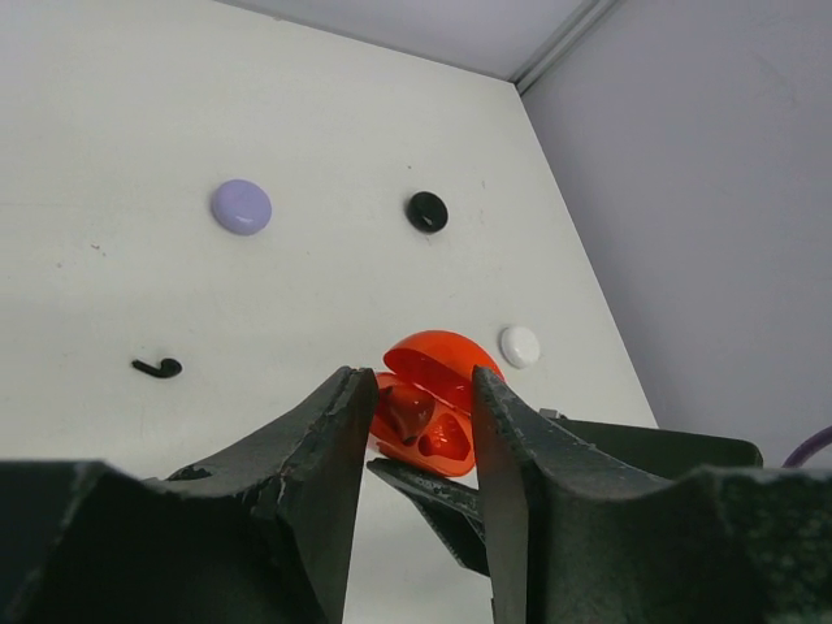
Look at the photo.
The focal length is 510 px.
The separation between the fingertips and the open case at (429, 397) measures 11 millimeters.
